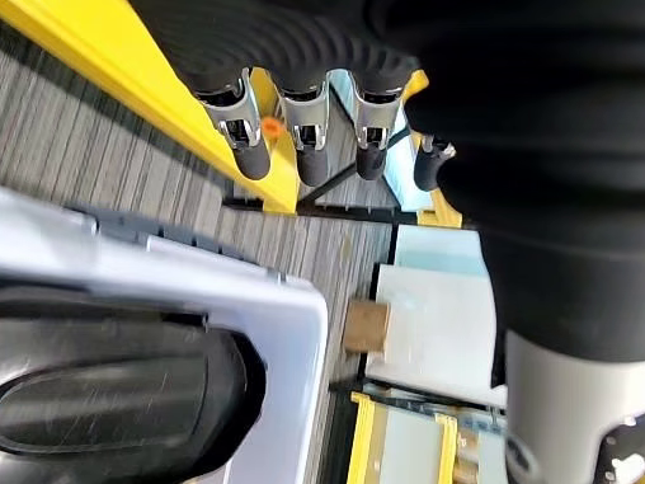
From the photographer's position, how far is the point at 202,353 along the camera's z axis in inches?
13.91

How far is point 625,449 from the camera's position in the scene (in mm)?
58

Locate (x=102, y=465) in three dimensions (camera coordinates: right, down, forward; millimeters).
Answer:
(-156, 159, 279)

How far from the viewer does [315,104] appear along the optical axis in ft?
0.486

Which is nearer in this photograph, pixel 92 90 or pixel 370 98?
pixel 370 98

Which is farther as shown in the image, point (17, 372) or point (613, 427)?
point (17, 372)

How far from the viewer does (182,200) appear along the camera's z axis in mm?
764

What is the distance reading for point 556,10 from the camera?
44 mm

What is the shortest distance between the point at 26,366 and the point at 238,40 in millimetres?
246

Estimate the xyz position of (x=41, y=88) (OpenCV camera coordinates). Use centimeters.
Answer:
(-36.3, -19.8, 54.0)

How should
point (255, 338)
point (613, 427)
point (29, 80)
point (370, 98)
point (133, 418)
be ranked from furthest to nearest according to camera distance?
point (29, 80)
point (255, 338)
point (133, 418)
point (370, 98)
point (613, 427)

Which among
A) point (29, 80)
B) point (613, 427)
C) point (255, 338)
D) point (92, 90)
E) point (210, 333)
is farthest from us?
point (92, 90)

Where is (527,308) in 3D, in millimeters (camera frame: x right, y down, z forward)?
(31, 10, 59)

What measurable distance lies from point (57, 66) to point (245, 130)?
0.548 meters

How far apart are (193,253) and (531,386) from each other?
0.239 m

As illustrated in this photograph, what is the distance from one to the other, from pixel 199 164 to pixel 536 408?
80.6 cm

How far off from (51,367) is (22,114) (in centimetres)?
41.8

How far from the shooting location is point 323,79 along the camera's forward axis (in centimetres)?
13.3

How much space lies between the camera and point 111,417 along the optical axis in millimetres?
283

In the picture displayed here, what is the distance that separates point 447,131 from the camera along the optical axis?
6.1cm

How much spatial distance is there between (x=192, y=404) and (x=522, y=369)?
1.130 ft

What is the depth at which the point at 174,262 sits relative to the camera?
9.51 inches
